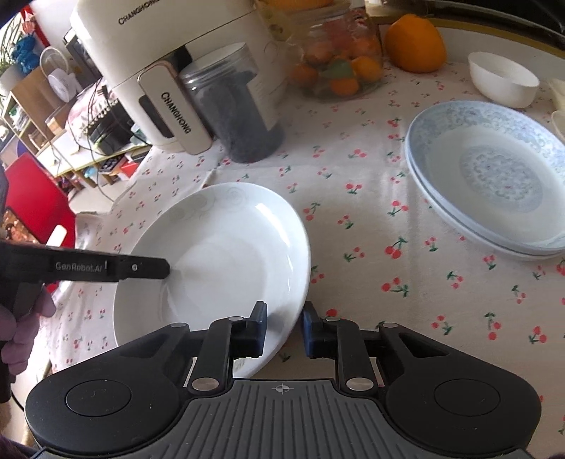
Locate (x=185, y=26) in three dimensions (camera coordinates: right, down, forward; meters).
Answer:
(-0.105, -0.233, 0.196)

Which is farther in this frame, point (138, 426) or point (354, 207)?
point (354, 207)

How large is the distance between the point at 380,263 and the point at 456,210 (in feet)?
0.208

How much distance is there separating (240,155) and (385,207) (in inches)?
6.38

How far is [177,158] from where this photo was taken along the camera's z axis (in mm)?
341

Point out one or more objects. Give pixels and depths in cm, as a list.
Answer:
- orange [415, 42]: 25.2 cm

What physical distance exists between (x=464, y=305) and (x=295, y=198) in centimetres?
16.1

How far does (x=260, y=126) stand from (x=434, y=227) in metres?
0.188

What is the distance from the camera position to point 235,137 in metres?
0.251

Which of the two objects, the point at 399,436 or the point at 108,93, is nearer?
the point at 399,436

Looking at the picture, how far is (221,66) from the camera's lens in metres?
0.186

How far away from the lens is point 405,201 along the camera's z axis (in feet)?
0.628

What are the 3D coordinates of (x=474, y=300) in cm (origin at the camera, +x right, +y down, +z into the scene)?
(12.5, 3.7, 13.7)

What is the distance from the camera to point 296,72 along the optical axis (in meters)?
0.293

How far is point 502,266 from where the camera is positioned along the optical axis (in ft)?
0.457

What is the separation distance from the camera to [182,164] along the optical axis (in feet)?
1.073

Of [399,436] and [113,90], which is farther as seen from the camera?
[113,90]

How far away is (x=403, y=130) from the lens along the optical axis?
0.236m
